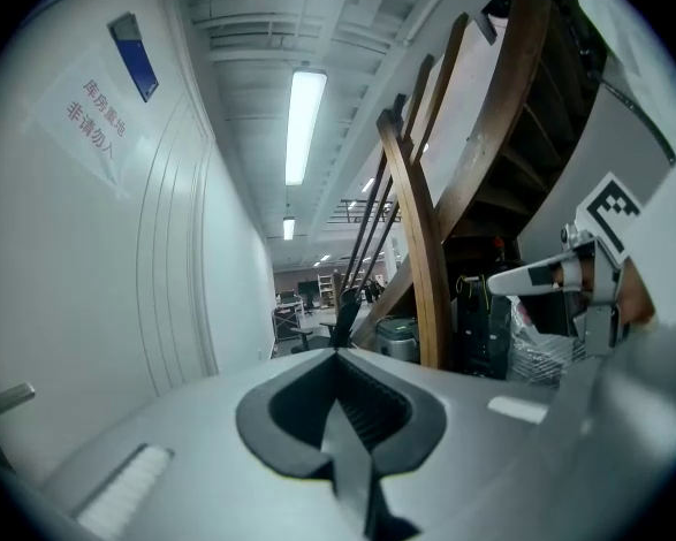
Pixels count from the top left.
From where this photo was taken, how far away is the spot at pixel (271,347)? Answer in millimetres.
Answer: 2662 millimetres.
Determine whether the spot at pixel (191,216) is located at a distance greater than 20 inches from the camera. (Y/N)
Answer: Y.
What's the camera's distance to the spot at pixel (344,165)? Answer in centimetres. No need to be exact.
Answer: 166 centimetres.
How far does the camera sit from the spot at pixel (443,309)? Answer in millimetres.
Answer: 882 millimetres.
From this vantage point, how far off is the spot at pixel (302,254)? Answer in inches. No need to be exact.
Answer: 159 inches.
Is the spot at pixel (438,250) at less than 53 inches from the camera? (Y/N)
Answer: Y.
